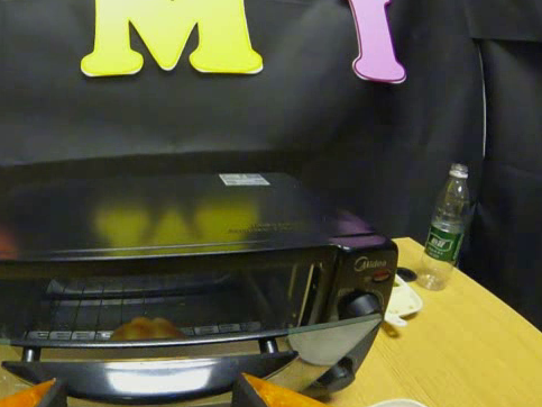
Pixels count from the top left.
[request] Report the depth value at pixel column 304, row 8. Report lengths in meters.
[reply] 0.654 m.
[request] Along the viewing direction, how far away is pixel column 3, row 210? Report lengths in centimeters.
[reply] 24.6 cm from the camera.
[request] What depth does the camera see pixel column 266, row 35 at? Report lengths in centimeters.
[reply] That's 62.9 cm.
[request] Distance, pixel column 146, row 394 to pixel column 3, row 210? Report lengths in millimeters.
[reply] About 234 mm, straight-line.
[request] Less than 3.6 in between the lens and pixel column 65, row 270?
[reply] No.
